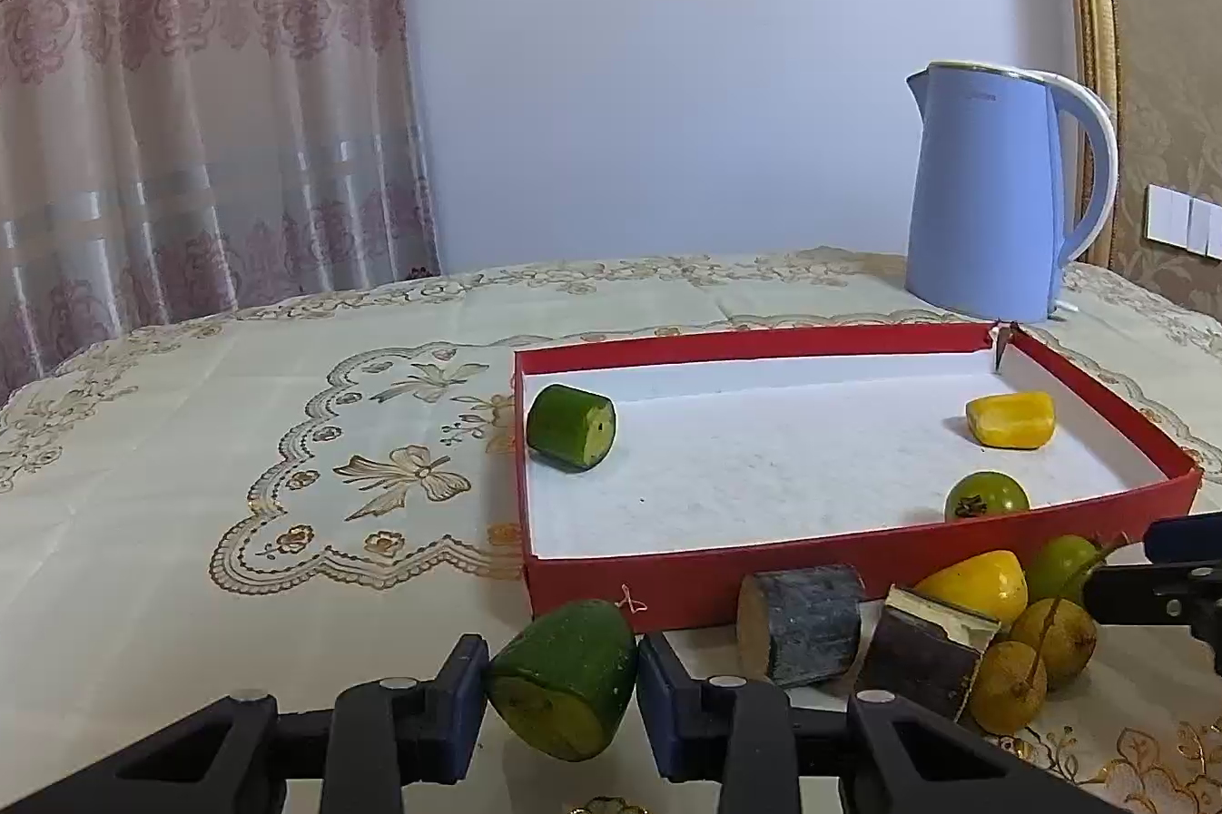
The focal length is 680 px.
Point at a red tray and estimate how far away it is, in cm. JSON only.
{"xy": [857, 562], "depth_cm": 20.4}
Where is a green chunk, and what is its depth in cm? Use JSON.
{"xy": [562, 680], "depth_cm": 12.6}
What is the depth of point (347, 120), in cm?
112.1
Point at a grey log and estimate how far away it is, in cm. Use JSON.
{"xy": [801, 625], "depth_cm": 17.7}
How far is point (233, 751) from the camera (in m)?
0.076
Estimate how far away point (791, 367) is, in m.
0.370
